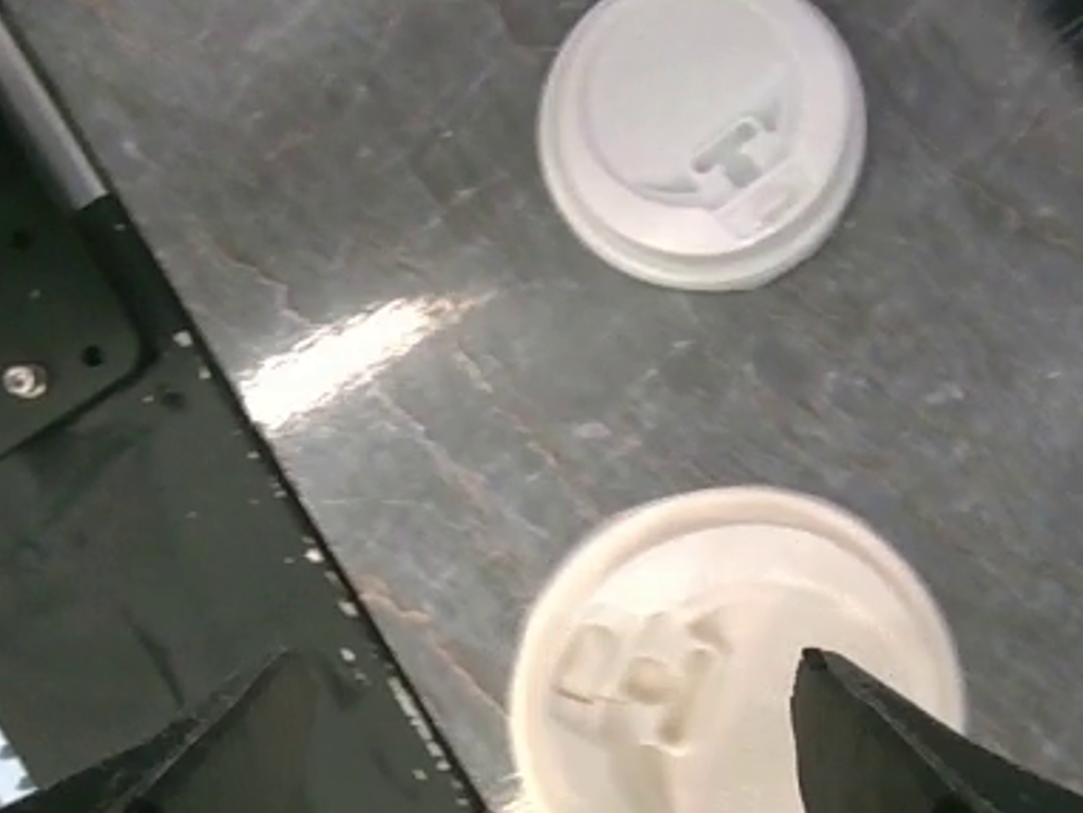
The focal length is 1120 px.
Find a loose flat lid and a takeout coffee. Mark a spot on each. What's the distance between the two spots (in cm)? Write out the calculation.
Loose flat lid: pixel (700, 120), depth ≈ 30.2 cm
Takeout coffee: pixel (740, 703), depth ≈ 21.7 cm
Difference in the image plane ≈ 14.4 cm
Depth difference = 30.2 - 21.7 = 8.5 cm
Straight-line distance = sqrt(difference in the image plane^2 + depth difference^2) = sqrt(14.4^2 + 8.5^2) = 16.7 cm
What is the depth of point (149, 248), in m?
0.333
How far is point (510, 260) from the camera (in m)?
0.327
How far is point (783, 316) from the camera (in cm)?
32.3
